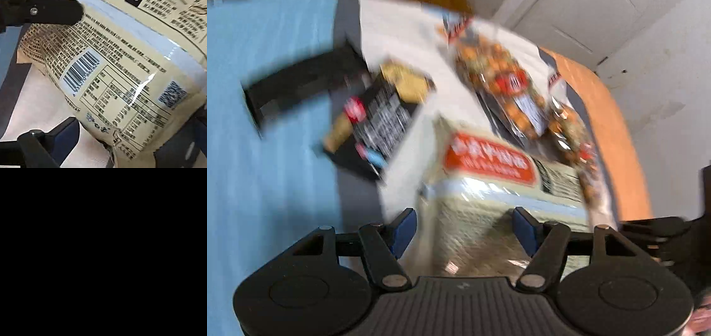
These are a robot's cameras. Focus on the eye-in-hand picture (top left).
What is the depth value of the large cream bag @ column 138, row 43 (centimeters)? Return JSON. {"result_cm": 13.6}
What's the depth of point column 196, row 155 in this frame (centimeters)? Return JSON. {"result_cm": 14.3}
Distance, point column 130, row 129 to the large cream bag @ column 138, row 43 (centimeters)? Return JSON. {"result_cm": 4.8}
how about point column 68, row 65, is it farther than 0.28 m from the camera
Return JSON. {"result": false}
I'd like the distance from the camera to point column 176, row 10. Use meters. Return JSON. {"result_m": 0.139}
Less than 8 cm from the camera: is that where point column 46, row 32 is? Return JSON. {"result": false}
